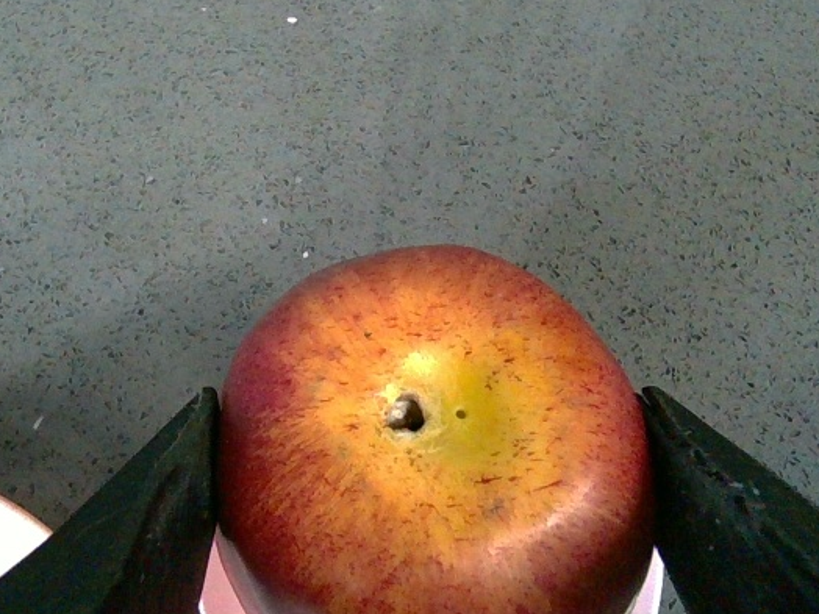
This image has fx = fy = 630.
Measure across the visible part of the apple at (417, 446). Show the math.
Actual size ≈ 6.0 cm
Edge pixels: (219, 446), (646, 446)
Apparent size = 646 − 219 = 427 px
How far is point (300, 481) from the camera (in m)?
0.081
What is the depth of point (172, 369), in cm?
21.1
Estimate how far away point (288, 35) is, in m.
0.292
